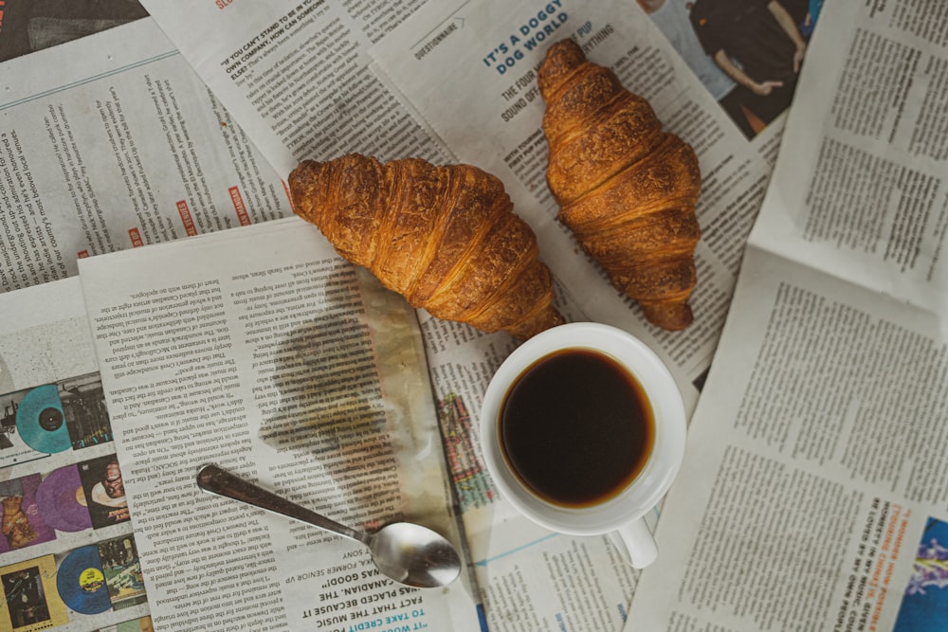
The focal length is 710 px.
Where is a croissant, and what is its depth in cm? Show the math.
Location: (622, 185)
Opposite edges: (559, 43), (684, 324)
Size in pixels = √((684 − 559)² + (324 − 43)²) = 308 px
Real size ≈ 14.0 cm
Distance = focal length × real size ÷ size in pixels = 710 × 14.0 ÷ 308 = 32.3 cm
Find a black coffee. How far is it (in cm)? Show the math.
Location: (576, 428)
Opposite edges: (557, 352), (593, 504)
Size in pixels = √((593 − 557)² + (504 − 352)²) = 156 px
Real size ≈ 7.3 cm
Distance = focal length × real size ÷ size in pixels = 710 × 7.3 ÷ 156 = 33.2 cm
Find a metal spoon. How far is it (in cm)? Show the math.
Location: (385, 543)
Opposite edges: (197, 473), (459, 571)
Size in pixels = √((459 − 197)² + (571 − 473)²) = 280 px
Real size ≈ 13.8 cm
Distance = focal length × real size ÷ size in pixels = 710 × 13.8 ÷ 280 = 35.0 cm
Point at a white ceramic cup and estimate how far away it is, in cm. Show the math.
Location: (650, 474)
Opposite edges: (559, 326), (635, 567)
Size in pixels = √((635 − 559)² + (567 − 326)²) = 253 px
Real size ≈ 11.1 cm
Distance = focal length × real size ÷ size in pixels = 710 × 11.1 ÷ 253 = 31.2 cm
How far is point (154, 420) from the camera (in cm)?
35.1
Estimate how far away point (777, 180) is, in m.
0.370
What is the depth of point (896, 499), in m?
0.373
